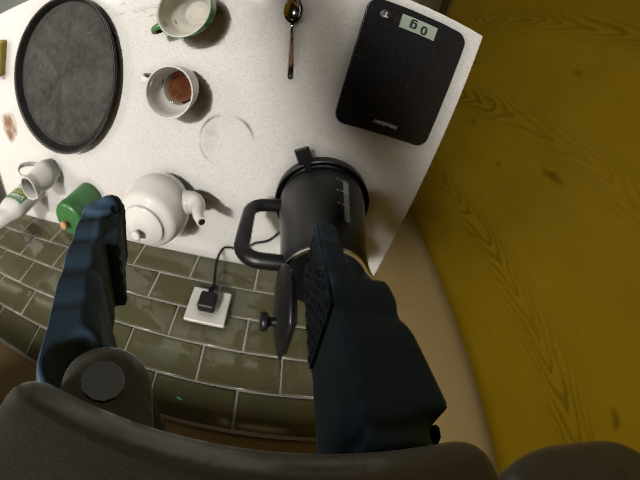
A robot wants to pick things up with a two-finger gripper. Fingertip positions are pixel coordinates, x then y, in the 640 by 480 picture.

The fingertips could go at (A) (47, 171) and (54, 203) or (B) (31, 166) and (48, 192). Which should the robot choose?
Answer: B

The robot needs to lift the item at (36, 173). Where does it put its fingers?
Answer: [[29, 166], [45, 195]]

